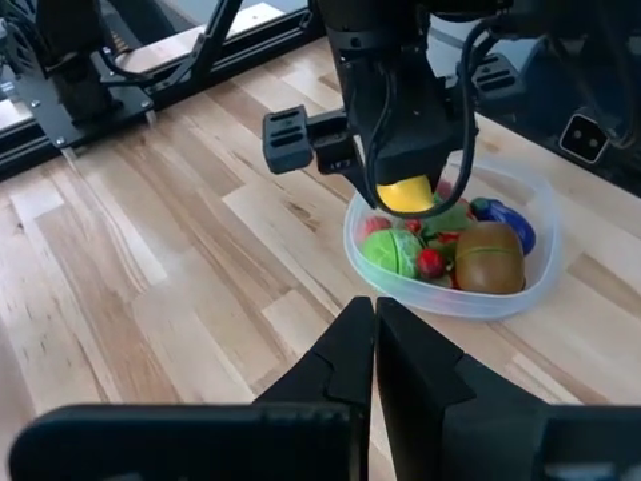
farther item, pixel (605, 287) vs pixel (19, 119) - pixel (19, 119)
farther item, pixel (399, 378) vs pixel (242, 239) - pixel (242, 239)
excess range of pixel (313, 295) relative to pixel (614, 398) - 9 cm
